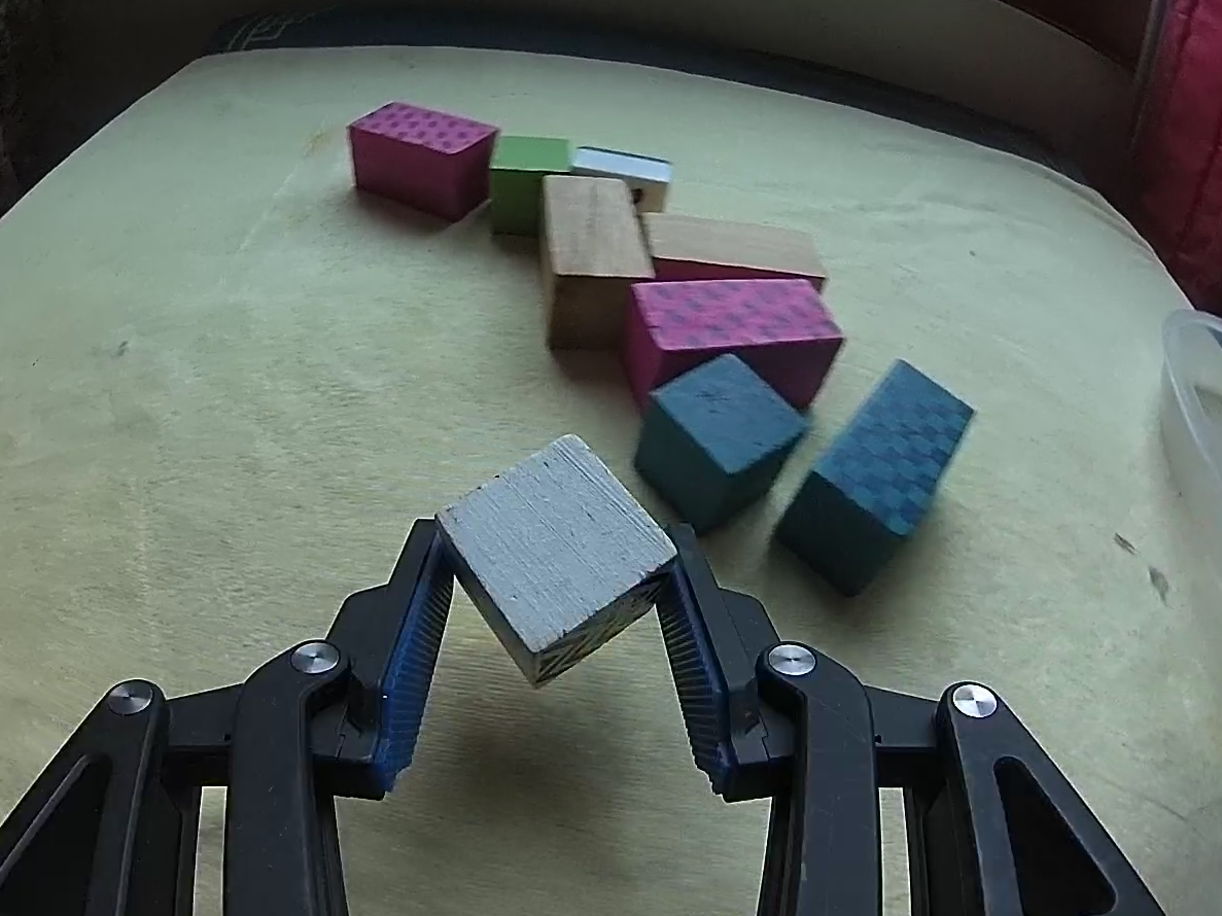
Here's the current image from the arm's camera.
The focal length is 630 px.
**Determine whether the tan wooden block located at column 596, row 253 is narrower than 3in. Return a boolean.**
True

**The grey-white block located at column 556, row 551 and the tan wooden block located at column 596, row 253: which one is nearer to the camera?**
The grey-white block

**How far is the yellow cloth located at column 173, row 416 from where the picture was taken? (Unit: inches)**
6.6in

